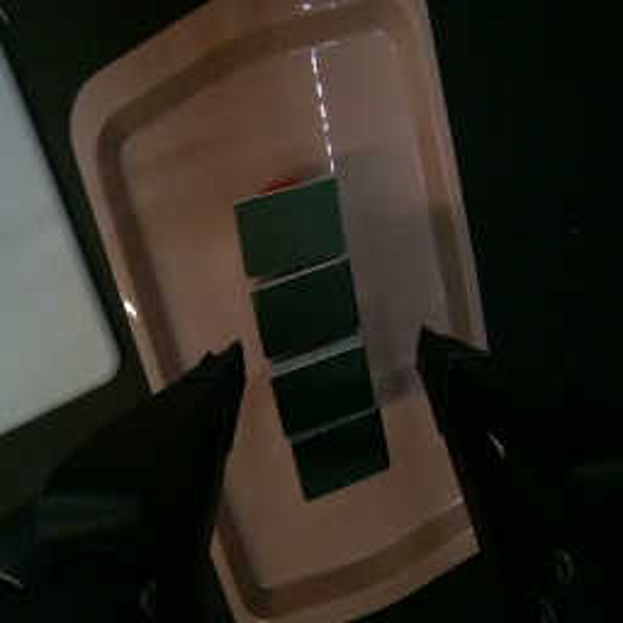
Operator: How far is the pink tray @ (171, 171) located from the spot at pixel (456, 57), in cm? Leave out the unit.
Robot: 13.7
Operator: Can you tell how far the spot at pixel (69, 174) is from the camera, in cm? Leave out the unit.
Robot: 16.9
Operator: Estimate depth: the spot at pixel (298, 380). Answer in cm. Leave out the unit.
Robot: 14.3
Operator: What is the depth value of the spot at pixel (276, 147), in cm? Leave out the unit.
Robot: 17.4
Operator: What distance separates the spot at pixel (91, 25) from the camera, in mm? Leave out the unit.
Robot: 161
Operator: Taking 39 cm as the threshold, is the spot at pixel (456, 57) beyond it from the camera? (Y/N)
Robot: N.
